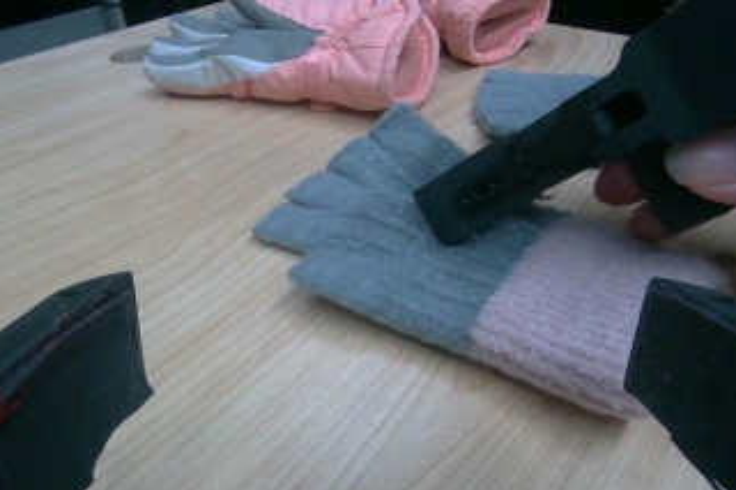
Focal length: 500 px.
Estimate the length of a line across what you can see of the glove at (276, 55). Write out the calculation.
Real size ≈ 19.4 cm
Opposite edges: (148, 55), (438, 55)
Size in pixels = 438 − 148 = 290 px
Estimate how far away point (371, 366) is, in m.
0.16
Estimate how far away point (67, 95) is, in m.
0.36
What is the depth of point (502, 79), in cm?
31.5
